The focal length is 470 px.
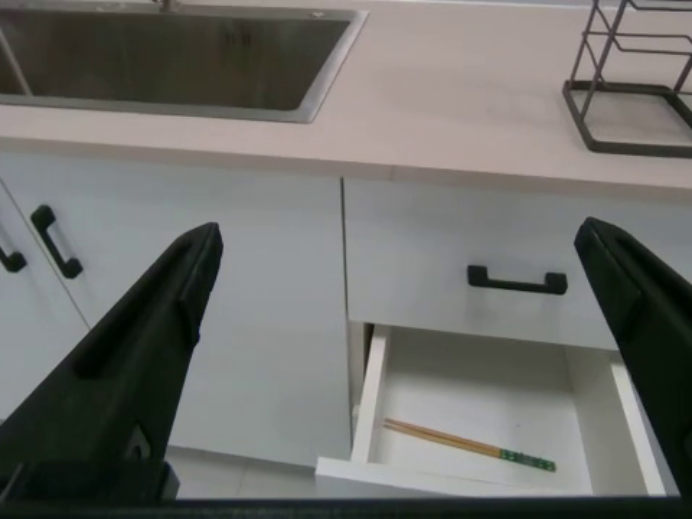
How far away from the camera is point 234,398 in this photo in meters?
0.75

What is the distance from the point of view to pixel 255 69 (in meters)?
0.84

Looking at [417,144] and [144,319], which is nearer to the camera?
[144,319]

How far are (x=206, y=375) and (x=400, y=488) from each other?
0.38m

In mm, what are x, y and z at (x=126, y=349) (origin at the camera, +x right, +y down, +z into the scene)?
(-40, 17, 88)

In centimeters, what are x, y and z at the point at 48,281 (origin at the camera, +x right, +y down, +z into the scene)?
(-39.1, 3.0, 63.6)

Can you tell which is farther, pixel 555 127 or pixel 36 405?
pixel 555 127

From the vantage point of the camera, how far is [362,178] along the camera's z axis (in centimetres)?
42.9

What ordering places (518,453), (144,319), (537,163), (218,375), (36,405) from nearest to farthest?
(36,405)
(144,319)
(537,163)
(518,453)
(218,375)

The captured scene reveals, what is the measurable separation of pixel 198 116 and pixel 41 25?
0.60 metres

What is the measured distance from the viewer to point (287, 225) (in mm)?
500

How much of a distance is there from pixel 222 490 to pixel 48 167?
2.253ft

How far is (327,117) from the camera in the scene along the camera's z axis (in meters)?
0.49

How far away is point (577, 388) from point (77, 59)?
1.03 metres

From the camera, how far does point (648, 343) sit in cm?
9.8

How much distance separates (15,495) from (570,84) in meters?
0.60

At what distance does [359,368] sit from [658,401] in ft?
1.86

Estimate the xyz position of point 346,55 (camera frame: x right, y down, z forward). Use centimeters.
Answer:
(0.1, -27.5, 63.9)

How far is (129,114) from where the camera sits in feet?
1.65

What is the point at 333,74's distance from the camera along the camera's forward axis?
0.58 meters

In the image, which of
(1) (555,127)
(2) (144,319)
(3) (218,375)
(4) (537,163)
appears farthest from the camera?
(3) (218,375)

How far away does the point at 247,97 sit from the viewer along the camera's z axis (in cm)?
86.9

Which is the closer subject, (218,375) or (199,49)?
(218,375)
